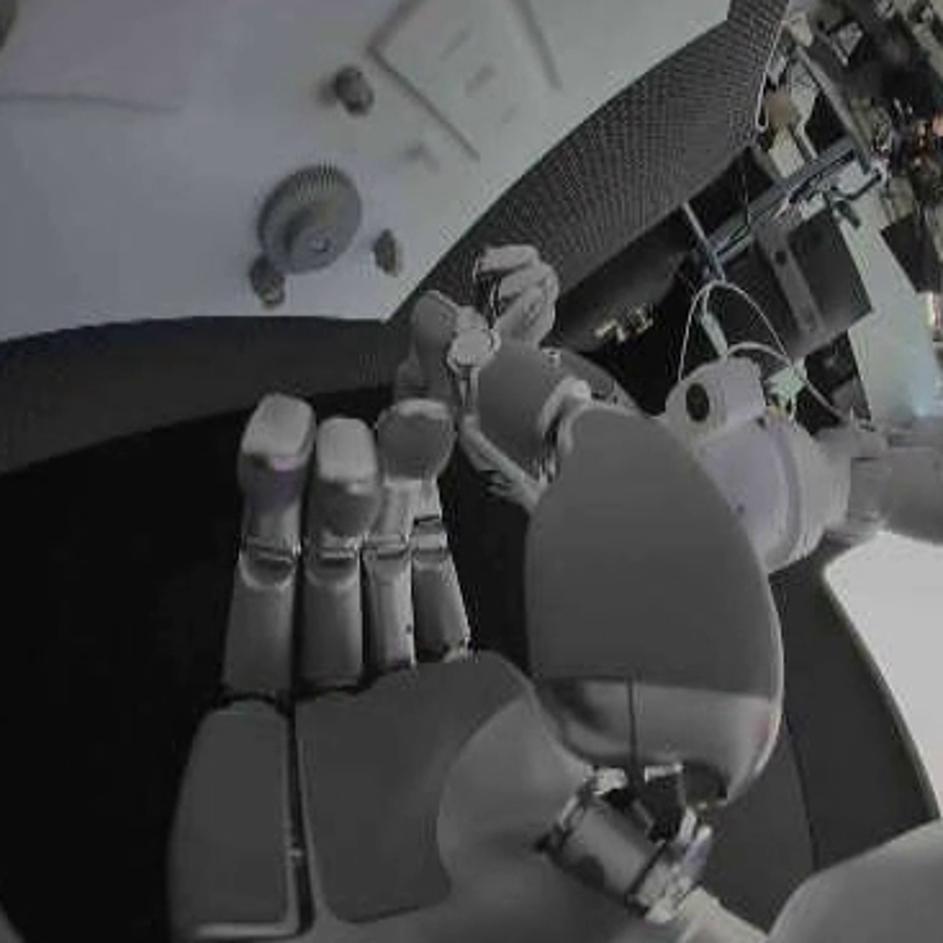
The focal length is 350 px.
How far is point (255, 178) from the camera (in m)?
0.128
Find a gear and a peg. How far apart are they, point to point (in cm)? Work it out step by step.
Gear: pixel (314, 222), depth ≈ 15.7 cm
Peg: pixel (348, 88), depth ≈ 11.0 cm
Difference in the image plane ≈ 4.0 cm
Depth difference = 15.7 - 11.0 = 4.7 cm
Straight-line distance = √(difference in the image plane² + depth difference²) = √(4.0² + 4.7²) = 6.2 cm
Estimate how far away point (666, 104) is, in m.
0.226
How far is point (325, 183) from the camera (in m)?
0.148
